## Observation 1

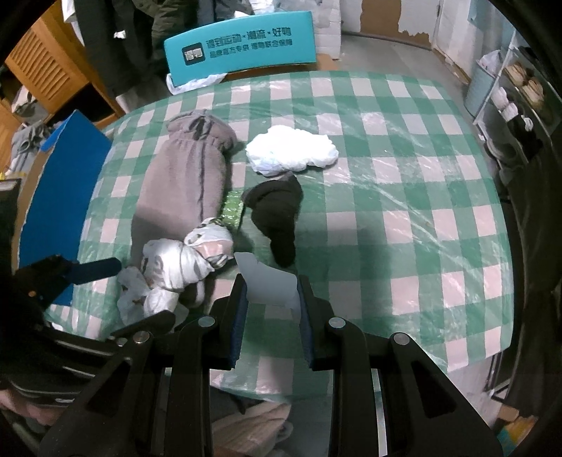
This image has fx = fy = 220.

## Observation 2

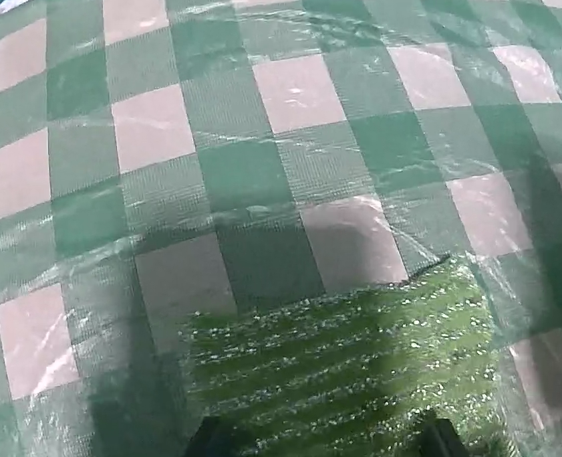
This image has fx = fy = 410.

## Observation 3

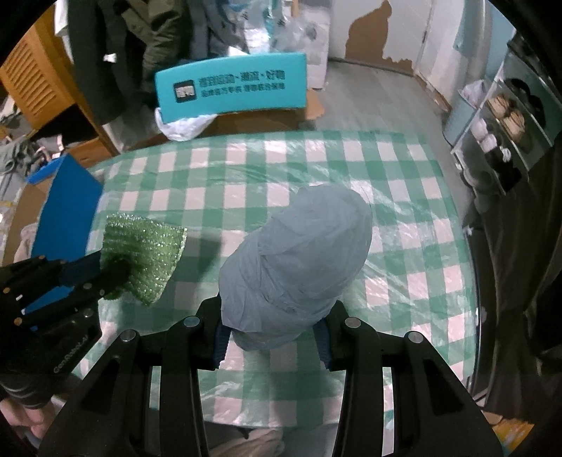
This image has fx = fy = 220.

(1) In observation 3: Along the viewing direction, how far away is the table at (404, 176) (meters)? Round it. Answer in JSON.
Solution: {"answer_m": 0.28}
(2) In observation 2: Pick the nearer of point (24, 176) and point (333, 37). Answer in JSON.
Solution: {"answer": "point (24, 176)"}
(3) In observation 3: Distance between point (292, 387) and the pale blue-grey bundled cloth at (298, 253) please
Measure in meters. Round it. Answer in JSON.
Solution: {"answer_m": 0.20}
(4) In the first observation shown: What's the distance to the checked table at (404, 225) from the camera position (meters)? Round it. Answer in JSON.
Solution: {"answer_m": 0.19}
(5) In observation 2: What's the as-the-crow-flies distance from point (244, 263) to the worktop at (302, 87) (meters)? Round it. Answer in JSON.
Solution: {"answer_m": 0.08}
